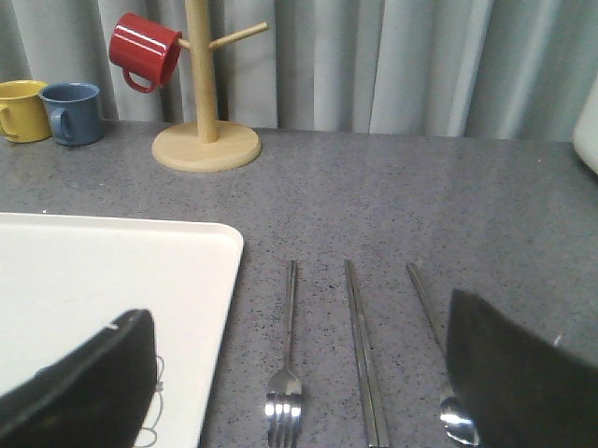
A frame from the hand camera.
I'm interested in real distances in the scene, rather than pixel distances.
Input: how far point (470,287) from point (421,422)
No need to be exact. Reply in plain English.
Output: Just about 16 cm.
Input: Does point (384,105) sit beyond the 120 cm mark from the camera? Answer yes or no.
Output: no
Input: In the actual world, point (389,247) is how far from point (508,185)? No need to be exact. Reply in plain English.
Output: approx 22 cm
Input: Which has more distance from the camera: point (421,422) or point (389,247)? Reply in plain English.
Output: Point (389,247) is the more distant one.
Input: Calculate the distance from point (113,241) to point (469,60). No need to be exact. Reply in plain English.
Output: Estimated: 52 cm.
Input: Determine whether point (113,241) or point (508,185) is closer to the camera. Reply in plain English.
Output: The closer one is point (113,241).
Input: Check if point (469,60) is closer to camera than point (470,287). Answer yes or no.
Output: no
